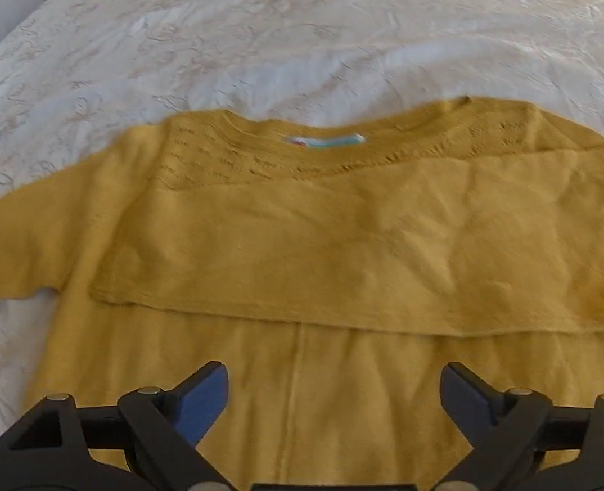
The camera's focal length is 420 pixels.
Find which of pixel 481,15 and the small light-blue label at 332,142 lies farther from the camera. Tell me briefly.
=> That would be pixel 481,15.
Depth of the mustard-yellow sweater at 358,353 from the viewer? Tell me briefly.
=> Maybe 8.1 inches.
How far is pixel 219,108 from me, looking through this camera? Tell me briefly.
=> 13.7 inches from the camera.
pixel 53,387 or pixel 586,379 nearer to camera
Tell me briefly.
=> It looks like pixel 586,379 is nearer.
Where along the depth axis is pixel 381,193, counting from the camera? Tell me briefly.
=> Its depth is about 10.0 inches.
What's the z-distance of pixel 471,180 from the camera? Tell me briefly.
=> 9.6 inches, roughly.
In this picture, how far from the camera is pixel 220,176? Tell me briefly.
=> It's 11.8 inches away.
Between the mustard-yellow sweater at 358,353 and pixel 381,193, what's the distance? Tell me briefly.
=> Approximately 4.0 inches.
